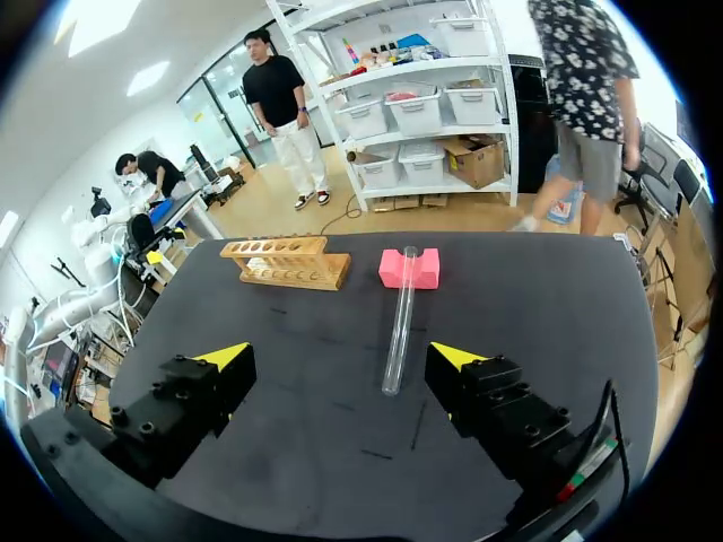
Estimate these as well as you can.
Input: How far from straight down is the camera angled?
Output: About 44°
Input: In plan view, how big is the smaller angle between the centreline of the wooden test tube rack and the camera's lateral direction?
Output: About 12°
